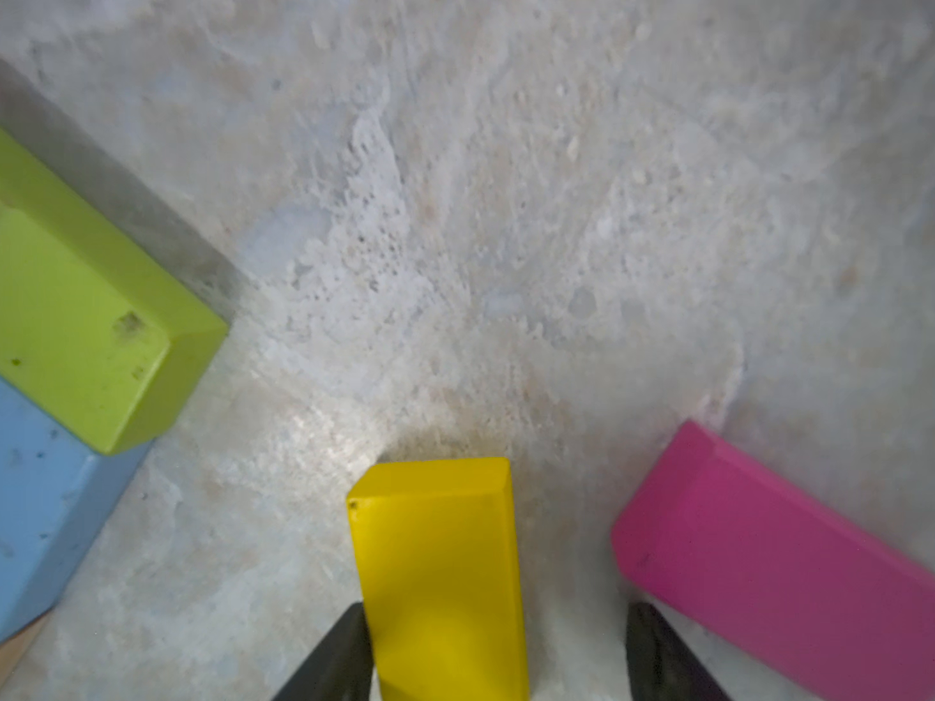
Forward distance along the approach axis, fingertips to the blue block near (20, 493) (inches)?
0.2 inches or so.
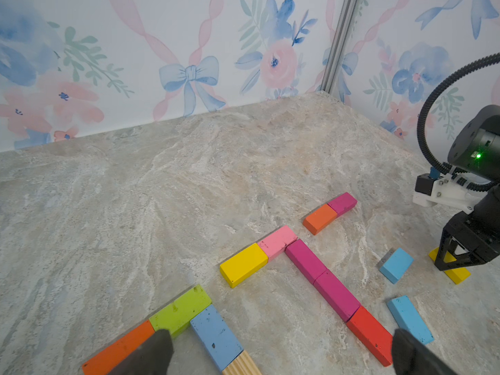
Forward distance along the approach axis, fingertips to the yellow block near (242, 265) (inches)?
7.1 inches or so.
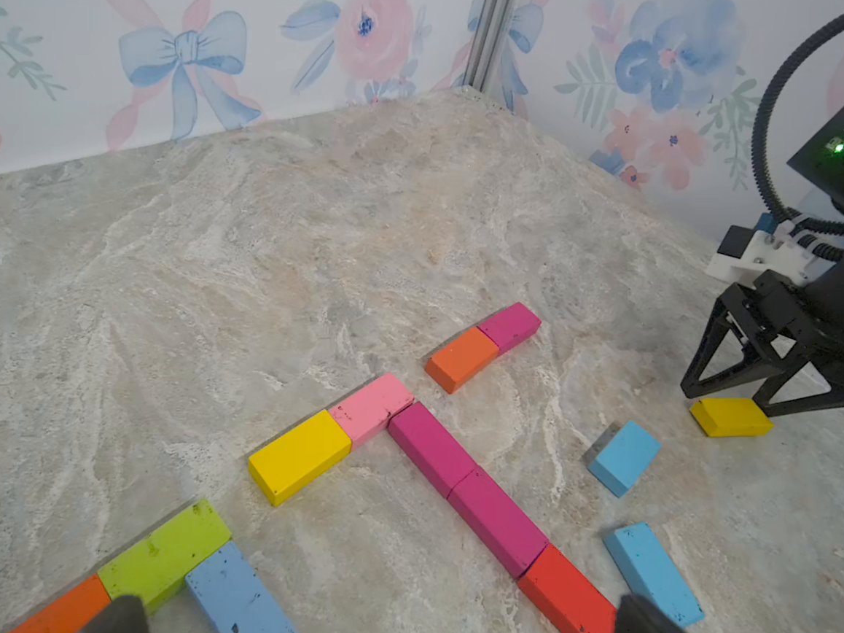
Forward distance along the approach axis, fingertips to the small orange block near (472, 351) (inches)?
11.3 inches or so.
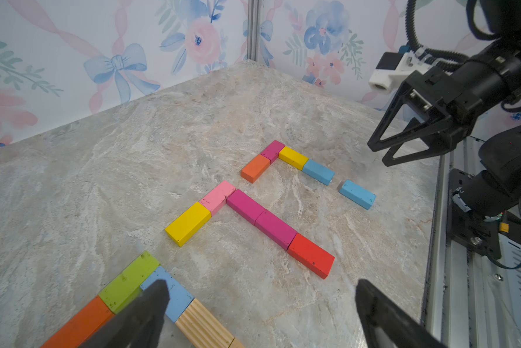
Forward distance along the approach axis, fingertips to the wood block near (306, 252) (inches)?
5.4 inches or so.
